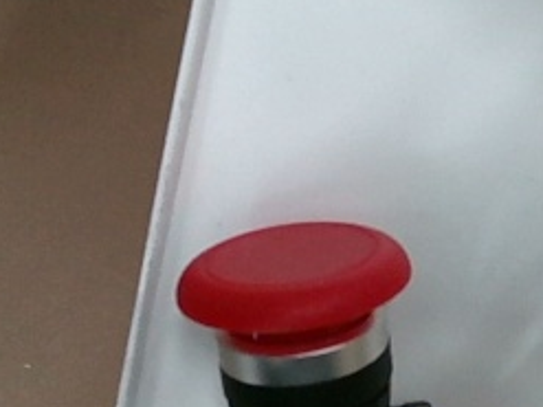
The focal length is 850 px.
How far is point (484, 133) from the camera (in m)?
0.152
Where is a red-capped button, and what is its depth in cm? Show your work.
Pixel: (300, 278)
Edges: (179, 286), (405, 286)
Size in pixels = 405 - 179 = 226 px
Actual size ≈ 3.6 cm
Depth = focal length * actual size / size in pixels = 850 * 3.6 / 226 = 13.5 cm
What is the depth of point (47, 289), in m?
0.323
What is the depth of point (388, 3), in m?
0.144
